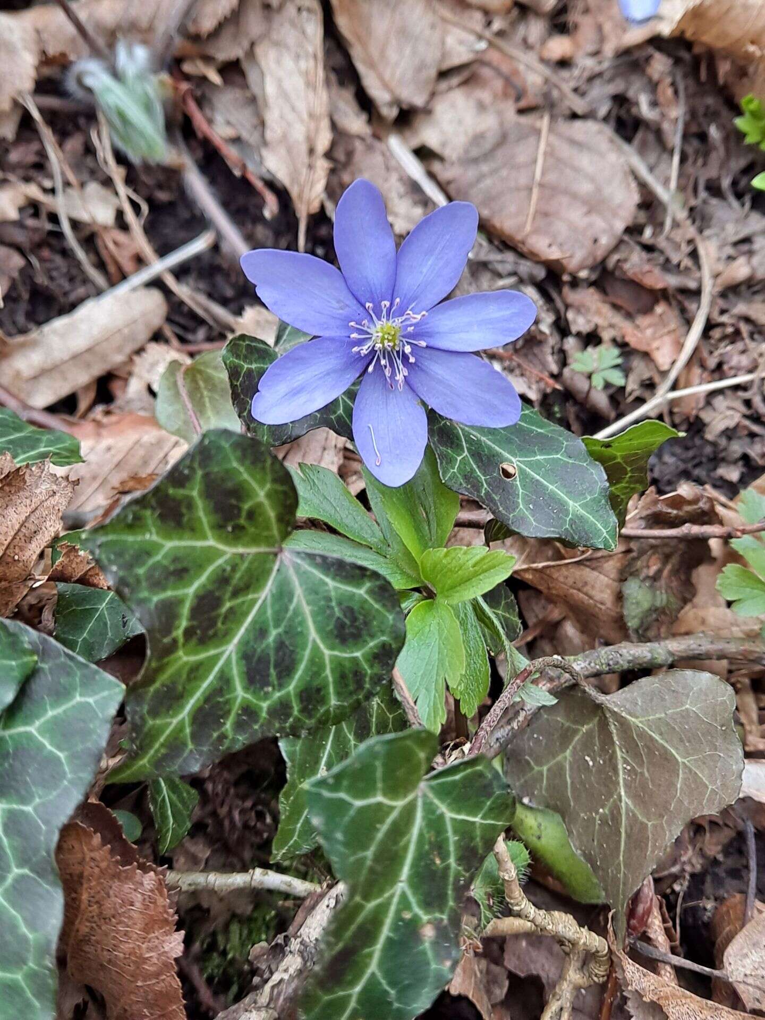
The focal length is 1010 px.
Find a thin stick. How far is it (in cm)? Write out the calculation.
Position in the image: (241, 882)
Edges: (166, 878), (320, 886)
Span in the image = √((320 − 166)² + (886 − 878)²) = 154 px
True span ≈ 1.6 cm
Depth = focal length × true span / span in the image = 1010 × 1.6 / 154 = 10.5 cm
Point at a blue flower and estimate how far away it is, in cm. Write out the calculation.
Position in the image: (389, 332)
Edges: (257, 250), (511, 424)
Span in the image = √((511 − 257)² + (424 − 250)²) = 308 px
True span ≈ 3.1 cm
Depth = focal length × true span / span in the image = 1010 × 3.1 / 308 = 10.2 cm
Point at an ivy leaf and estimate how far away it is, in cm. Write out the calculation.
Position in the image: (237, 613)
Edges: (197, 442), (270, 732)
Span in the image = √((270 − 197)² + (732 − 442)²) = 299 px
True span ≈ 2.6 cm
Depth = focal length × true span / span in the image = 1010 × 2.6 / 299 = 8.8 cm
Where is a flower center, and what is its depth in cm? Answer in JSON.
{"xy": [388, 340], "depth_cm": 10.6}
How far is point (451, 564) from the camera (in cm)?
9.8
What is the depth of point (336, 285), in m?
0.104
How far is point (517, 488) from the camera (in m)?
0.108
